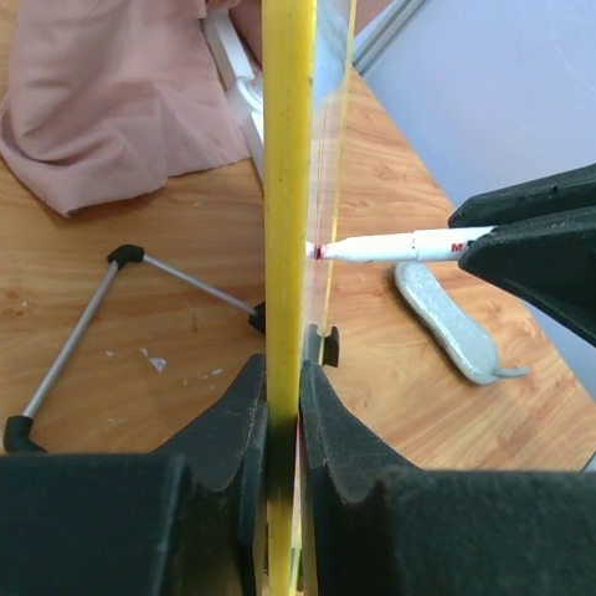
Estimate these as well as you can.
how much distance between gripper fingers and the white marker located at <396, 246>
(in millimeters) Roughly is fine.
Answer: About 51 mm.
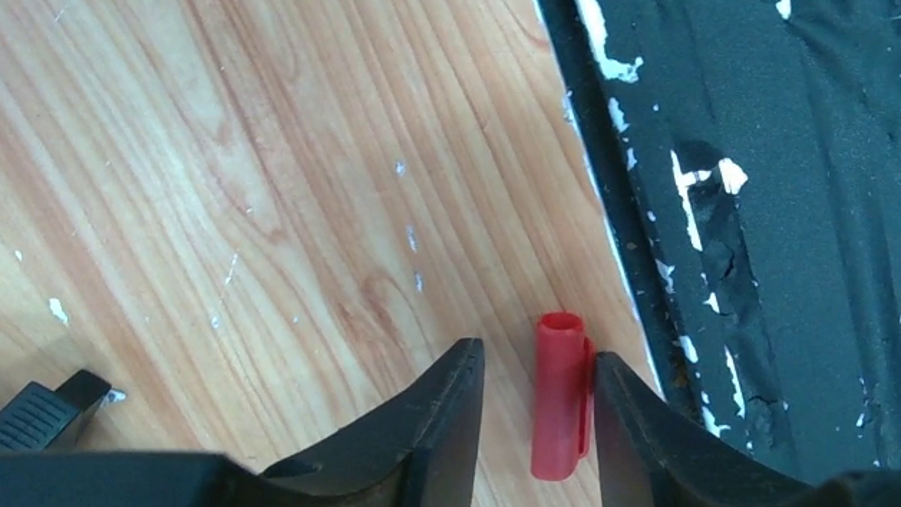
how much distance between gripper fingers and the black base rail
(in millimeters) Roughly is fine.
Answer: About 72 mm.
